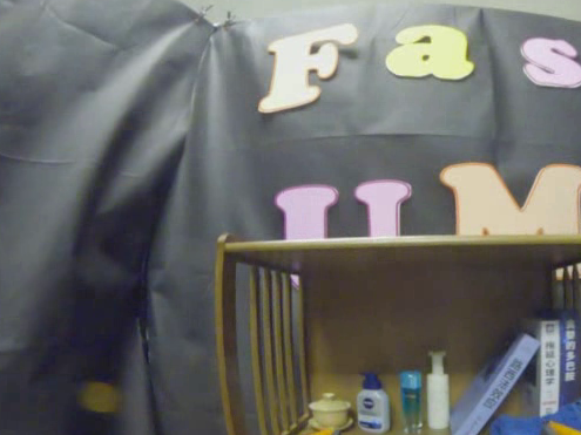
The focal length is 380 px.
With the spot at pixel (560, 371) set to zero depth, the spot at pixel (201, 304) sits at 41.9 centimetres.
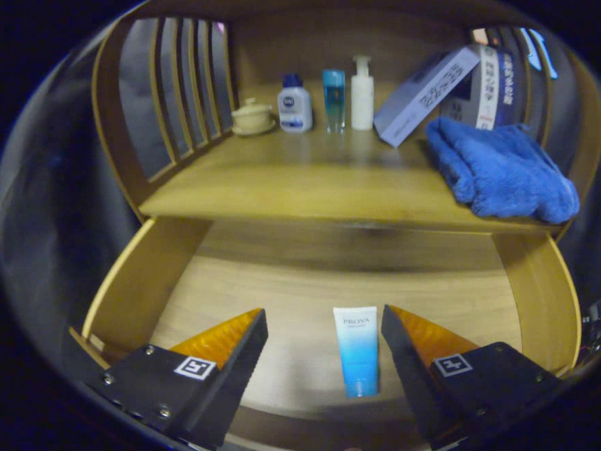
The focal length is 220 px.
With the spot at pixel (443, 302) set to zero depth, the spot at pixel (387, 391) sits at -7.3 centimetres.
